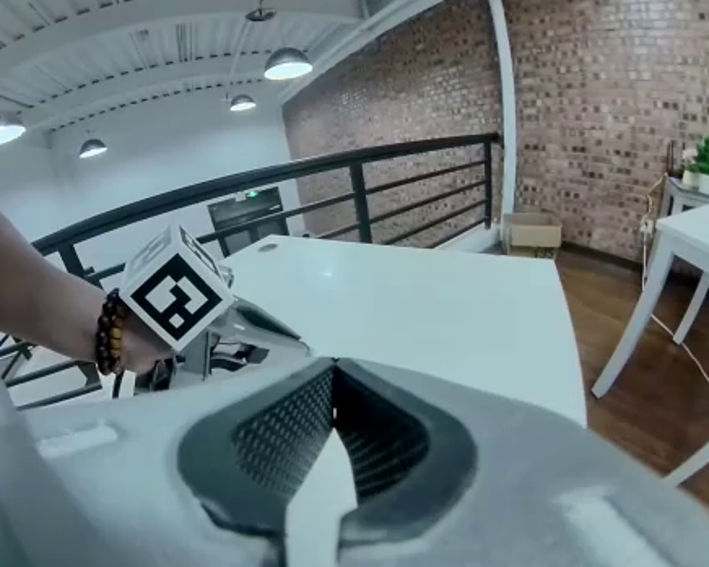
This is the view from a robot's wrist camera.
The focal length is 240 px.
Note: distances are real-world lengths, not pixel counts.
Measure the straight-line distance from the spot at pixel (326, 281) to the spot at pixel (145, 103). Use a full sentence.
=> The spot at pixel (145, 103) lies at a distance from the spot at pixel (326, 281) of about 5403mm.
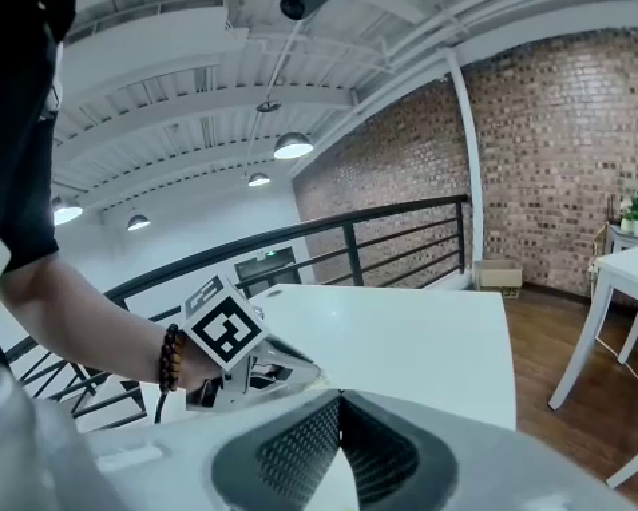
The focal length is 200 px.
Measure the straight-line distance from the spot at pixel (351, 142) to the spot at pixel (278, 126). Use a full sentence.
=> The spot at pixel (278, 126) lies at a distance from the spot at pixel (351, 142) of about 1406mm.
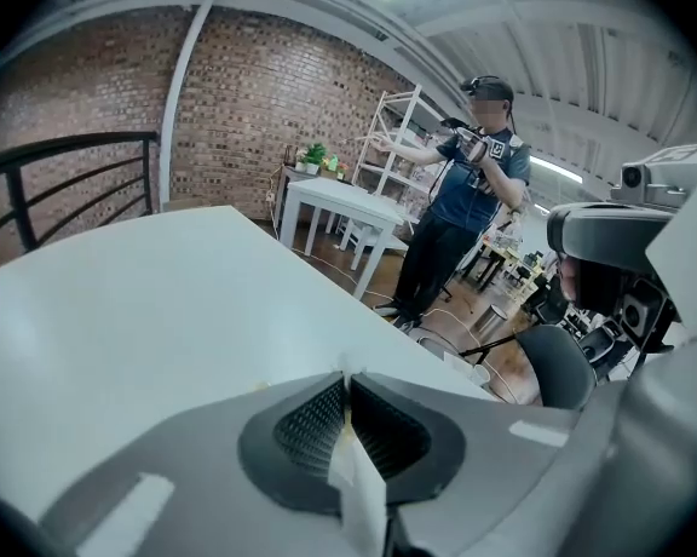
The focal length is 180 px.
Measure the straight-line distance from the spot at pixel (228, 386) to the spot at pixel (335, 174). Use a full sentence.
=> The spot at pixel (335, 174) lies at a distance from the spot at pixel (228, 386) of about 1918mm.
